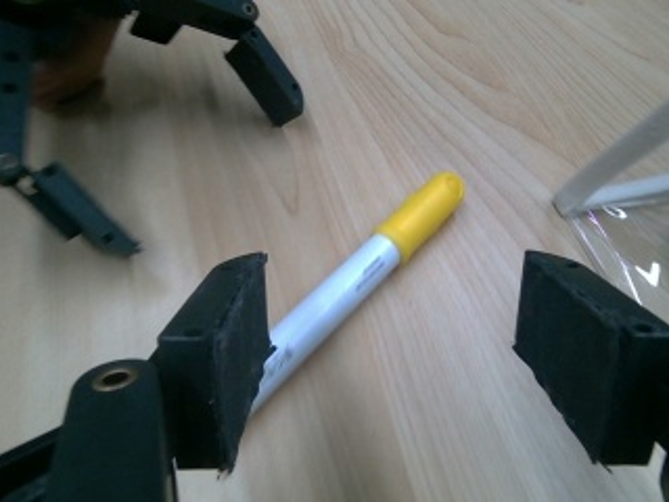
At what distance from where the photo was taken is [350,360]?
0.515 ft

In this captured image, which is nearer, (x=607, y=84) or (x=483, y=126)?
(x=483, y=126)

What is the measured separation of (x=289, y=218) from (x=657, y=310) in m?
0.15

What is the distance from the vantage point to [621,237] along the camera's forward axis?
186 mm

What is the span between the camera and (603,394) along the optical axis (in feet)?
0.23

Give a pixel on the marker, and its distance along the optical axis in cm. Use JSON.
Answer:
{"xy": [362, 283], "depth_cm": 15.8}

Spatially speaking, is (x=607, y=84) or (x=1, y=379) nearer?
(x=1, y=379)

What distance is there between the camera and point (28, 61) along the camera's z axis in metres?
0.15

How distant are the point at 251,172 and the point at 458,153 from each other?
0.318 feet

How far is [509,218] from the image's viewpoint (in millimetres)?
192

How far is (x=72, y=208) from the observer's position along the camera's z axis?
0.15 meters

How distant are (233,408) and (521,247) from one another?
5.73 inches

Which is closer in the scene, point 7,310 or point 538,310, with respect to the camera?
point 538,310

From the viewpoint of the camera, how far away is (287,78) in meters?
0.20

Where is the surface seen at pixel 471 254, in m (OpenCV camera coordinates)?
(0.056, 0.001, 0.182)

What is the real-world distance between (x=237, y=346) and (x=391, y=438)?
0.08m

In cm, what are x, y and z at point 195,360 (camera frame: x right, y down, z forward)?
(-2.1, 1.6, 6.9)

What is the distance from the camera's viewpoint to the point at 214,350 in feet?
0.23
